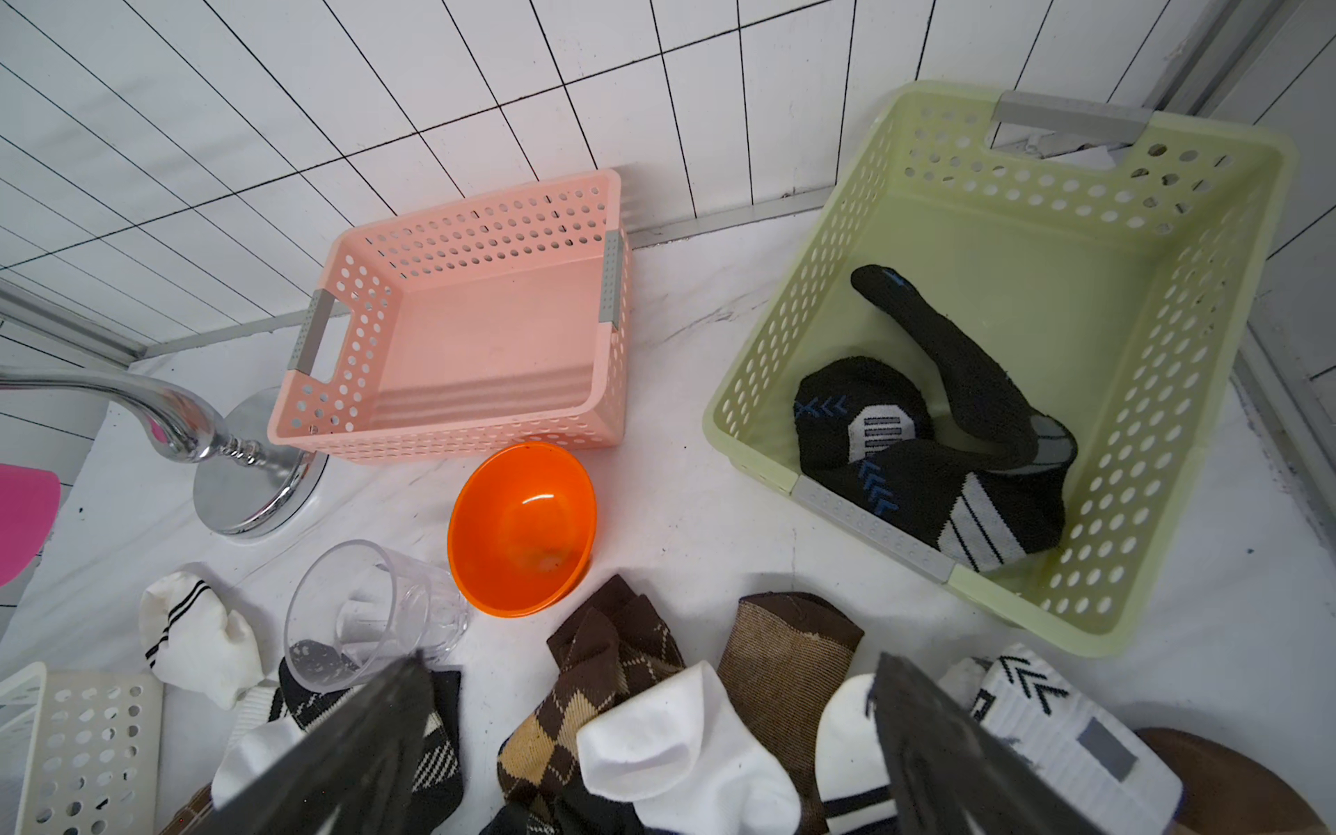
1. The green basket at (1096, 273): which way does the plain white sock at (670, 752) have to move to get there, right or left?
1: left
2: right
2
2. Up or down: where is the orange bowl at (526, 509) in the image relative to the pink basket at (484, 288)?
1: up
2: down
2
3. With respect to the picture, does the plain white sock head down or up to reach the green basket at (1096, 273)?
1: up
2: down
1
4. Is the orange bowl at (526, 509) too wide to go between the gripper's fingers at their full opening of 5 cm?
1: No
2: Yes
2
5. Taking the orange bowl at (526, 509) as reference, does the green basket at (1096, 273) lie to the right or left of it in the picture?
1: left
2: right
2
